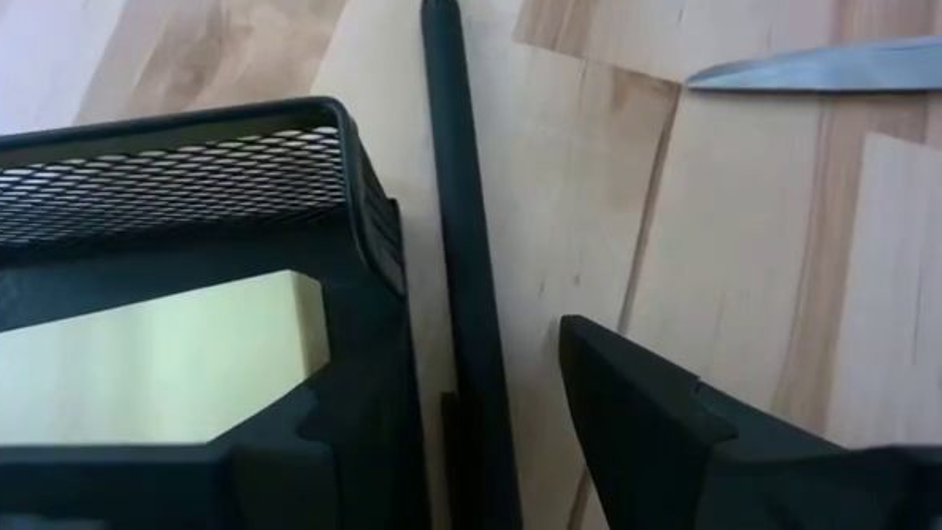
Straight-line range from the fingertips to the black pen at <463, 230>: 2.4 centimetres.
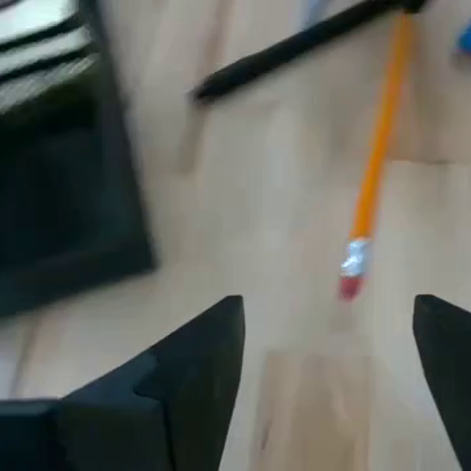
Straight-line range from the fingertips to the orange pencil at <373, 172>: 10.9 centimetres.
